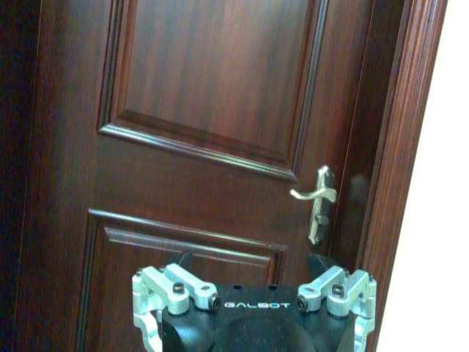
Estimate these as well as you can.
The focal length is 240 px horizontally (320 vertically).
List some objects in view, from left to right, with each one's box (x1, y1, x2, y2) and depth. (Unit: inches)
1. brown wooden door: [17, 0, 372, 351], 20.3 in
2. silver door handle: [289, 166, 337, 245], 21.5 in

